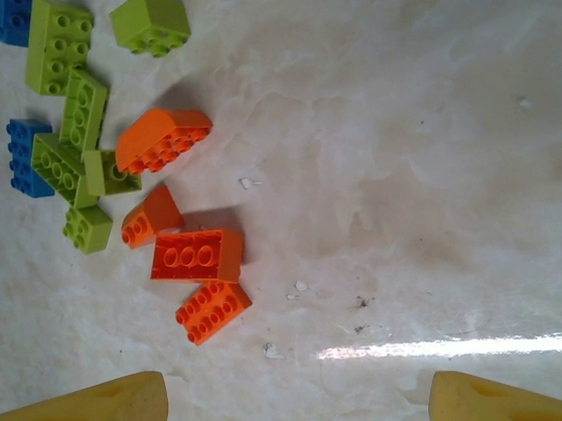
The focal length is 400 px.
[INFO] the orange lego at 153,141 lateral side vs the fingertips: left
[INFO] measured fingertip distance to the green brick at 149,22 (m): 0.217
[INFO] the flipped orange brick at 158,214 lateral position vs fingertips (m; use signs: + is right): -0.094
[INFO] the flipped orange brick at 158,214 forward offset from the gripper tips along the gripper's axis (m): 0.185
